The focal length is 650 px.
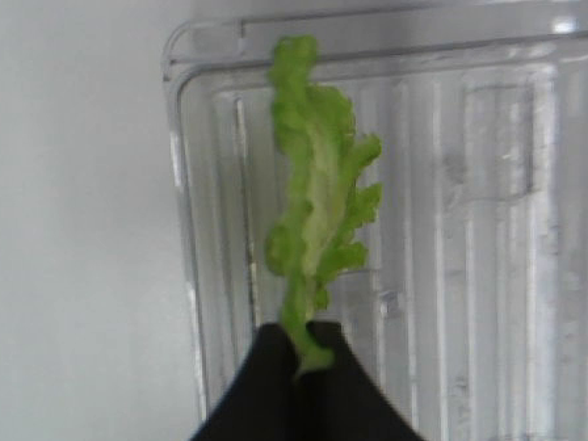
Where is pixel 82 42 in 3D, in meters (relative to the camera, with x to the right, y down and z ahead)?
(-0.067, -0.056, 0.204)

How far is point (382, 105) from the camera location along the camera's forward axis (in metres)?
0.218

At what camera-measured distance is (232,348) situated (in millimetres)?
232

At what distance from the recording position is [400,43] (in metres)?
0.213

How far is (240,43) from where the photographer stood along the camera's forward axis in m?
0.209

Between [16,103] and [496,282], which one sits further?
[496,282]

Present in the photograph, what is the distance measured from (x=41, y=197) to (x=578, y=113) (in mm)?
184

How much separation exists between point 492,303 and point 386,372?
46 mm

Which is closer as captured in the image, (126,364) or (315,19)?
(315,19)

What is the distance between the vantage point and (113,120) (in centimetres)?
21.1

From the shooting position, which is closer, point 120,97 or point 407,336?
point 120,97

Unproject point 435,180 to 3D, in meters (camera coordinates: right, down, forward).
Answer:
(0.049, -0.014, 0.226)

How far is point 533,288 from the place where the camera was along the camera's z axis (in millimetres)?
238

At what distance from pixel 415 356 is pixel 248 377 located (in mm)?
155

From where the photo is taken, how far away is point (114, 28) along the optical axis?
0.204 m

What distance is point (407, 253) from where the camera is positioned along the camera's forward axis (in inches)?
9.08

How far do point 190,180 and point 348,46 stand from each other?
69 millimetres

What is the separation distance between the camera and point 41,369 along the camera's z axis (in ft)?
0.745

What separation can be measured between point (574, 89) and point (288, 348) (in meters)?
0.165

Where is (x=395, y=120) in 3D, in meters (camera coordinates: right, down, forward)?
(0.035, -0.034, 0.219)

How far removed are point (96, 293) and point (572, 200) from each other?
169mm
